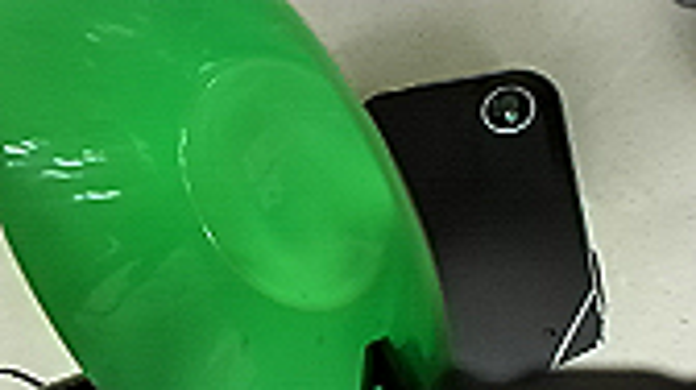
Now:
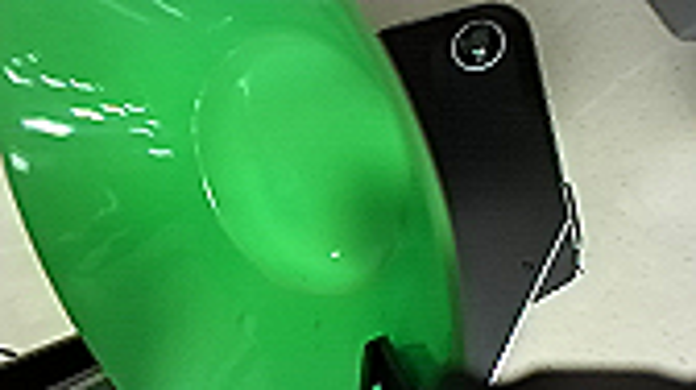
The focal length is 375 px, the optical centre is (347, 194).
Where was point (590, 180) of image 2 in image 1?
[610, 246]
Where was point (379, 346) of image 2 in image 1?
on the gripper
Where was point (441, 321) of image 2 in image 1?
on the gripper
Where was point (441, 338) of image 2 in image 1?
on the gripper
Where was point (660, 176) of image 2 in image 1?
[683, 248]
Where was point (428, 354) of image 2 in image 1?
on the gripper
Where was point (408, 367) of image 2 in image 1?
on the gripper
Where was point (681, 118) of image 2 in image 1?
out of view
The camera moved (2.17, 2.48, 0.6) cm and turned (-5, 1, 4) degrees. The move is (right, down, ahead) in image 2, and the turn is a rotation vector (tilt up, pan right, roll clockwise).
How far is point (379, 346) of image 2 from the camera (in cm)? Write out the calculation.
Same point in image 1: it moves with the camera, so can't triangulate
Depth by eye ≈ 13.0 cm
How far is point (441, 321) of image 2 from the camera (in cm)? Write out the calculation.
Same point in image 1: it moves with the camera, so can't triangulate
Depth by eye ≈ 11.3 cm
